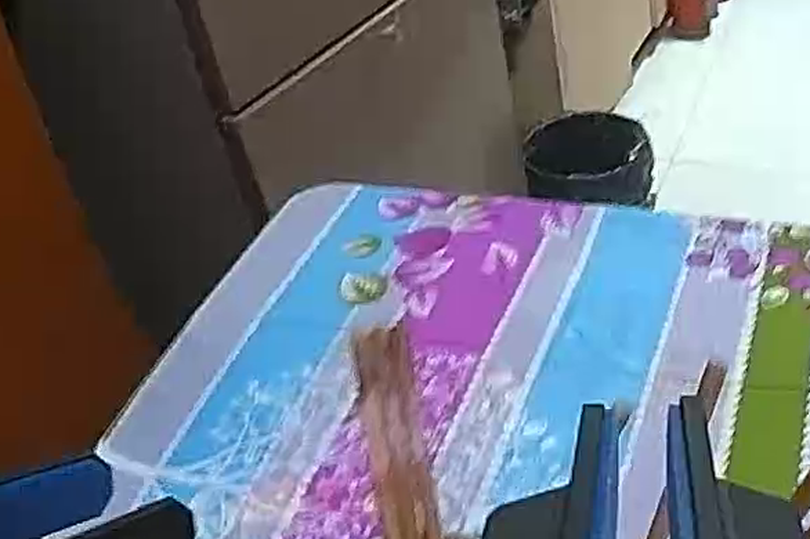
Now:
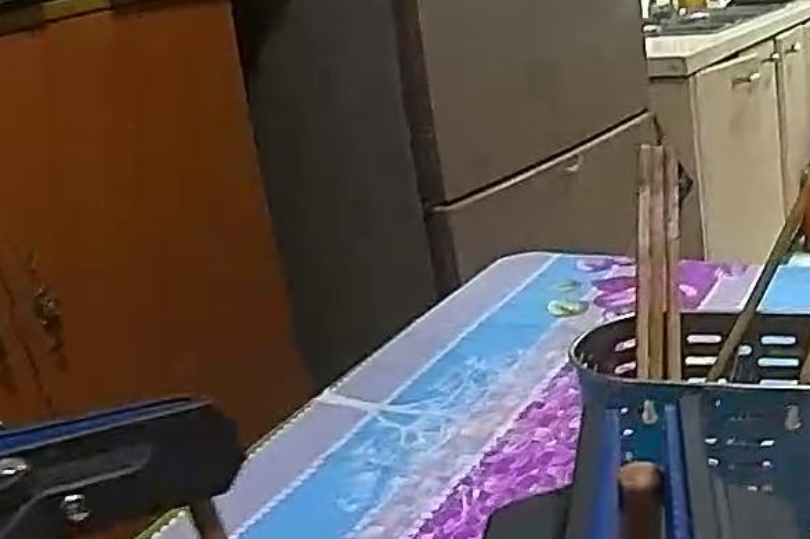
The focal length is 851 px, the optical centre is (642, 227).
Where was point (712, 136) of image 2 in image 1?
out of view
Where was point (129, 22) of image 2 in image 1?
out of view
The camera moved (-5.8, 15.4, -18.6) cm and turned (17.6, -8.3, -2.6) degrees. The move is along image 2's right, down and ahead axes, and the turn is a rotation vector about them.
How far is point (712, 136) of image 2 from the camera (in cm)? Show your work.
Same point in image 1: out of view, so can't triangulate
Depth by eye: about 205.4 cm
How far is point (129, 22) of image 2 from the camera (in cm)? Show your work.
Same point in image 1: out of view, so can't triangulate
Depth by eye: about 86.4 cm
